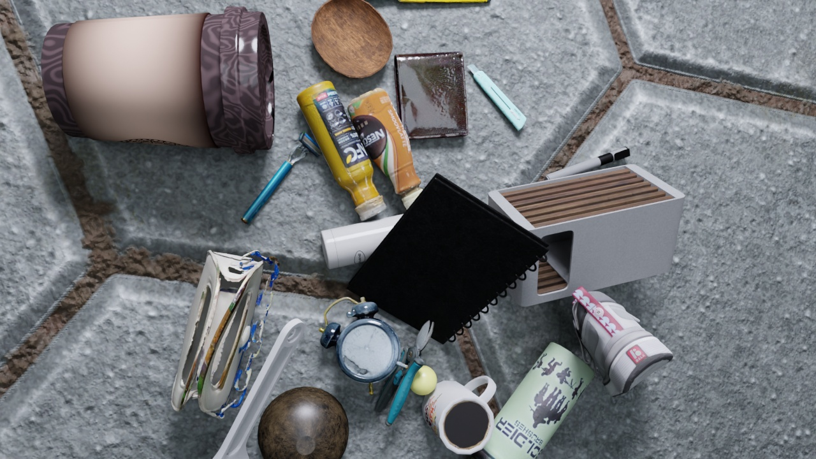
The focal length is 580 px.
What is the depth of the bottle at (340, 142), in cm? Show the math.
Edge pixels: (311, 86), (375, 215)
Actual span across the line of sight ~ 19.4 cm
Apparent span = sqrt((375 - 311)**2 + (215 - 86)**2) = 144 px
Distance = focal length * actual span / apparent span = 580 * 19.4 / 144 = 78.1 cm
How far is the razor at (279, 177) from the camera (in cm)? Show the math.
Edge pixels: (309, 135), (247, 224)
Actual span across the line of sight ~ 14.5 cm
Apparent span = sqrt((309 - 247)**2 + (224 - 135)**2) = 108 px
Distance = focal length * actual span / apparent span = 580 * 14.5 / 108 = 77.9 cm
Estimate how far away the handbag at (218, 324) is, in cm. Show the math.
Edge pixels: (252, 250), (211, 415)
Actual span across the line of sight ~ 19.7 cm
Apparent span = sqrt((252 - 211)**2 + (415 - 250)**2) = 170 px
Distance = focal length * actual span / apparent span = 580 * 19.7 / 170 = 67.2 cm
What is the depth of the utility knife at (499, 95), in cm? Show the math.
Edge pixels: (469, 64), (523, 127)
Actual span across the line of sight ~ 12.0 cm
Apparent span = sqrt((523 - 469)**2 + (127 - 64)**2) = 83 px
Distance = focal length * actual span / apparent span = 580 * 12.0 / 83 = 83.9 cm
